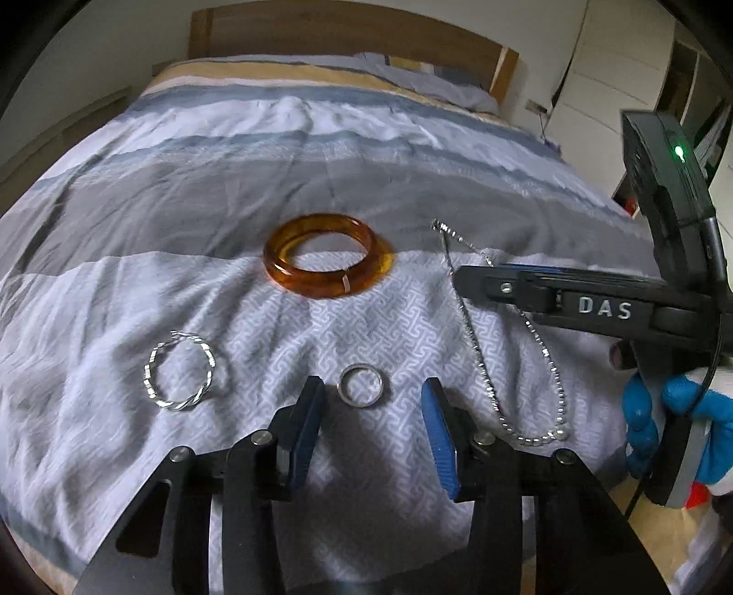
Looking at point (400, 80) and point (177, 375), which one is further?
point (400, 80)

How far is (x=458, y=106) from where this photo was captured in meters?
0.995

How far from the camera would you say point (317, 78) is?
76.3cm

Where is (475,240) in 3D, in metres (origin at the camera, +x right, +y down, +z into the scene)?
(0.085, -0.059, 0.217)

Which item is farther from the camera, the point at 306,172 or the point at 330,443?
the point at 306,172

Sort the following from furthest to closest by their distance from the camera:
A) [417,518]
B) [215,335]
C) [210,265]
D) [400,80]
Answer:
[400,80]
[210,265]
[215,335]
[417,518]

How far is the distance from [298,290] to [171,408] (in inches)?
3.55

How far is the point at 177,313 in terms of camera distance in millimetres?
121

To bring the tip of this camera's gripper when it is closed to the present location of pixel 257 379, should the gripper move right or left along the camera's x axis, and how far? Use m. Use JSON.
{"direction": "left", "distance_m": 0.050}

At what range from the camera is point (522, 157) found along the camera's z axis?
1.780 ft

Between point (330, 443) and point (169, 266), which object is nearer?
point (330, 443)

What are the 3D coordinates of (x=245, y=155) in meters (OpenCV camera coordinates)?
(-0.138, -0.170, 0.250)

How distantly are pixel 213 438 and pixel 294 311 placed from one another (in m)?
0.075

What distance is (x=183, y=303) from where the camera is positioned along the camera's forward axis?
0.126 meters

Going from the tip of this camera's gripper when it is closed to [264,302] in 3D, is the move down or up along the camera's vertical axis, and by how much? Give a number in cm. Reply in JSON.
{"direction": "up", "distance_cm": 4.0}

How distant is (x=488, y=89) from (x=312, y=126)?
1556 mm

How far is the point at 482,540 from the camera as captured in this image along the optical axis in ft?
0.128

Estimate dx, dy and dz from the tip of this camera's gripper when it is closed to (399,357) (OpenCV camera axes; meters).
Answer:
(0.013, -0.013, 0.005)

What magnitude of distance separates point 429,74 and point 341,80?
526 mm

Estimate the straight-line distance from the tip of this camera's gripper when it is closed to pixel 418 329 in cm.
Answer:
3.9

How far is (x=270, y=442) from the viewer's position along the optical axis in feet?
0.240

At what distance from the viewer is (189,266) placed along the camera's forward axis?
14.3 centimetres

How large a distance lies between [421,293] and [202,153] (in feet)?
0.969

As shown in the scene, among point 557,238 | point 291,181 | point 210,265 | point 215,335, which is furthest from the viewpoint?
point 557,238

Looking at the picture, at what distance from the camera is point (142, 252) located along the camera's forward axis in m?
0.139

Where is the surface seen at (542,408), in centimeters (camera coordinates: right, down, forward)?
(9.5, 5.4, 13.1)
